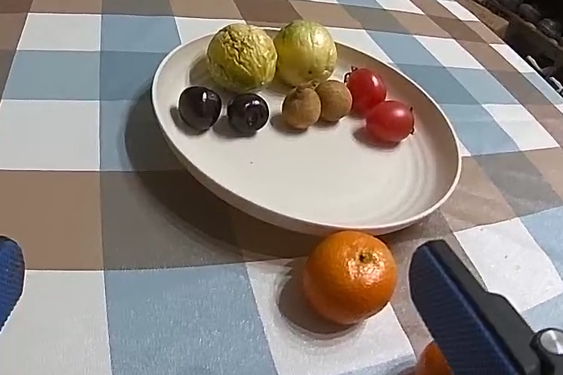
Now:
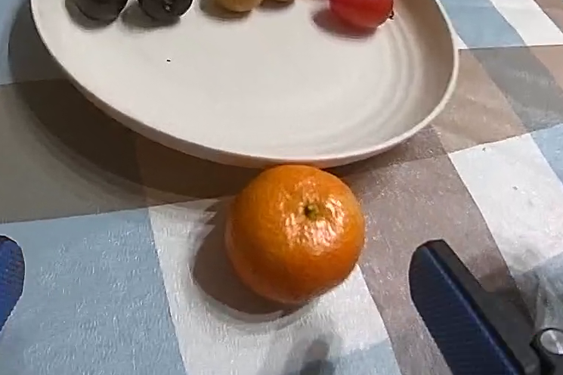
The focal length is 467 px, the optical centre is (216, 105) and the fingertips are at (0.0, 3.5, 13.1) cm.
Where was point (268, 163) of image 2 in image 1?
[332, 230]
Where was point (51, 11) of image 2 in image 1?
[165, 119]
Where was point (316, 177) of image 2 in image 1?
[365, 238]
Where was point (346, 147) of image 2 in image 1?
[382, 224]
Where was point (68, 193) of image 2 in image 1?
[184, 251]
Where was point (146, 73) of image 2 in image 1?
[237, 169]
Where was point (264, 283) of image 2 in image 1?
[332, 308]
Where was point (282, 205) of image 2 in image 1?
[345, 253]
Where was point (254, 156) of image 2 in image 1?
[321, 224]
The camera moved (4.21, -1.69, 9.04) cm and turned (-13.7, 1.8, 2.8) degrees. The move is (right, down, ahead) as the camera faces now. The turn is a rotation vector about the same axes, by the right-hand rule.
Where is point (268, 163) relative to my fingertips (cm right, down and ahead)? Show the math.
In image 1: (332, 230)
Lens distortion: too large to triangulate
Depth by eye ≈ 18.8 cm
Right of the camera = (x - centre x) · depth / focal length = (268 - 216) · 18.8 / 467 = 2.1 cm
Down from the camera = (y - centre y) · depth / focal length = (163 - 105) · 18.8 / 467 = 2.3 cm
From the fingertips = (right, down, depth) - fingertips = (2.1, 2.3, 18.8) - (0.0, 3.5, 13.1) = (2.1, -1.2, 5.7) cm
Is that point where the fingertips would close? no
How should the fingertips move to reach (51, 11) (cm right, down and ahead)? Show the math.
In image 1: (165, 119)
Lens distortion: too large to triangulate
Depth by eye ≈ 25.1 cm
Right of the camera ≈ -9.4 cm
Down from the camera ≈ -5.4 cm
From the fingertips = (right, down, depth) - fingertips = (-9.4, -5.4, 25.1) - (0.0, 3.5, 13.1) = (-9.4, -8.9, 12.0) cm
Is that point where the fingertips would close? no
